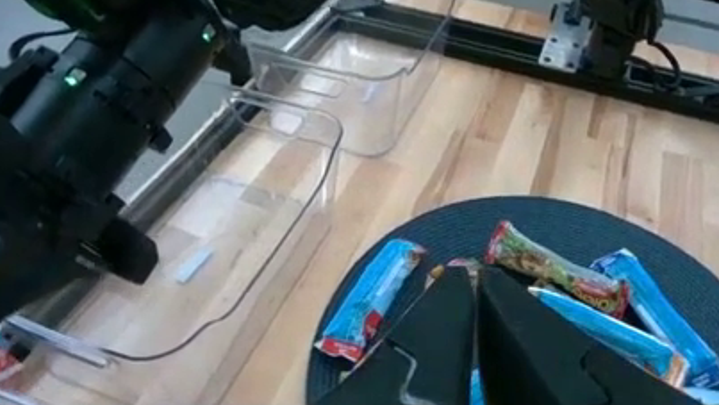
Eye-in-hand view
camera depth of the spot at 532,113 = 672 mm
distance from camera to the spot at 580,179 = 592 mm
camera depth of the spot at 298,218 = 553 mm
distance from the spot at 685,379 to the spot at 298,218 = 354 mm
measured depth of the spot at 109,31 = 281 mm
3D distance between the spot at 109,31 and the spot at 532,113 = 508 mm
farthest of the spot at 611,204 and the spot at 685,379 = the spot at 611,204
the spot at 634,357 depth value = 424 mm
